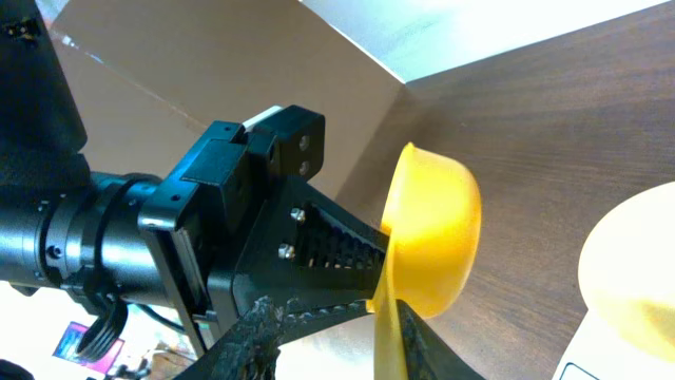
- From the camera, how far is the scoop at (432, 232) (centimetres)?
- 11.2 cm
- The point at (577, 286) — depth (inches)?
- 12.7 in
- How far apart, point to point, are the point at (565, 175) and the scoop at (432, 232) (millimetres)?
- 371 mm
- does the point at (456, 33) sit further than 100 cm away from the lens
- no
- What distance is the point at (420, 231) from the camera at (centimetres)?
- 11.2 cm
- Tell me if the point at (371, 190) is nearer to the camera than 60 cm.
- no
